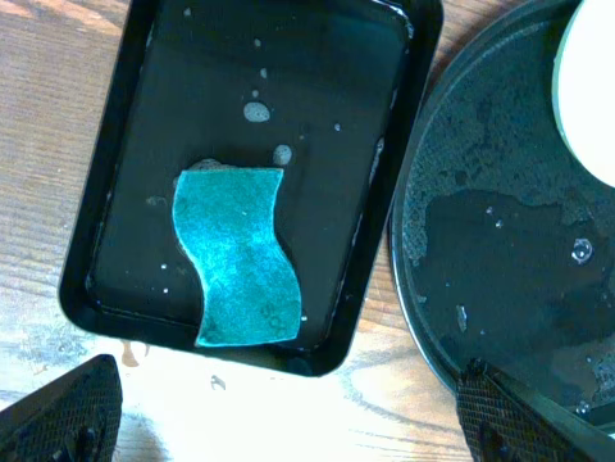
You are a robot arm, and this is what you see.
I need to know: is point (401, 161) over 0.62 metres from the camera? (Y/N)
N

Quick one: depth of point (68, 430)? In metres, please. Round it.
I'd estimate 0.07 metres.

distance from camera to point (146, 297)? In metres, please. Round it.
About 0.28 metres from the camera.

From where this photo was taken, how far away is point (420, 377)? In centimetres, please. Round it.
That's 35 centimetres.

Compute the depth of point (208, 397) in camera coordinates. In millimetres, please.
Around 303 millimetres.

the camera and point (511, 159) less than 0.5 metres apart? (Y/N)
Y

